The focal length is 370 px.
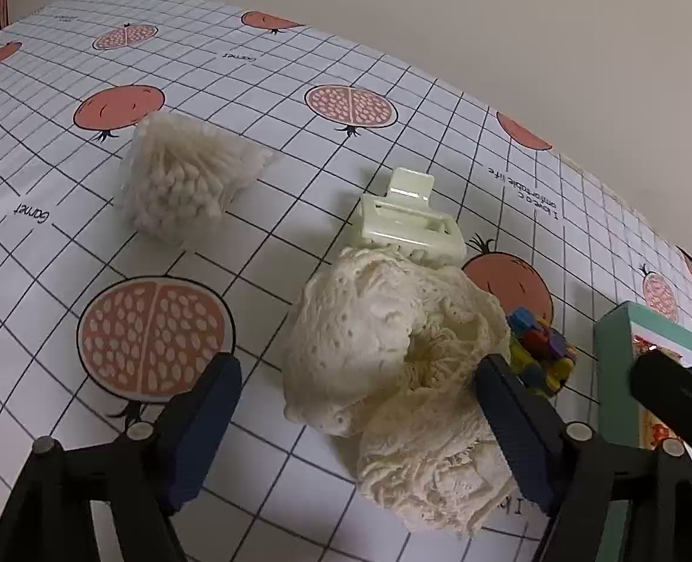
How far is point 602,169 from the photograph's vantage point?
0.32 meters

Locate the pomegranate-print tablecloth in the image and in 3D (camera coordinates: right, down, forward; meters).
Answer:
(60, 223), at (-0.153, -0.028, 0.150)

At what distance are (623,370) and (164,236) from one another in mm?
253

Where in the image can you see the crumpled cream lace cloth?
(405, 377)

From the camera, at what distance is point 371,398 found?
4.41 inches

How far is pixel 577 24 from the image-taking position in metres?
0.24

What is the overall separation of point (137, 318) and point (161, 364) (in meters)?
0.02

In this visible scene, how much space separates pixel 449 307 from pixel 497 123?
0.26 meters

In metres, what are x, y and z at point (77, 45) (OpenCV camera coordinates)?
(-0.280, -0.236, 0.238)

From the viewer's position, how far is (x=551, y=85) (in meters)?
0.29

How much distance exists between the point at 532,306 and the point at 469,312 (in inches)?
3.82

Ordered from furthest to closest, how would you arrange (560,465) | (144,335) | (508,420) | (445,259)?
1. (445,259)
2. (144,335)
3. (508,420)
4. (560,465)

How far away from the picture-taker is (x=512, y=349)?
144 millimetres

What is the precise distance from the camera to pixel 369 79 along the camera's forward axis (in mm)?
285

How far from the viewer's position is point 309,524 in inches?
4.57

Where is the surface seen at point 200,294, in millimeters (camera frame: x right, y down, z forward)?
(-65, 7, 153)

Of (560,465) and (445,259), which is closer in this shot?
(560,465)

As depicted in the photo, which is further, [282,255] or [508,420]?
[282,255]

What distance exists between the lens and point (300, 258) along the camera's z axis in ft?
0.58
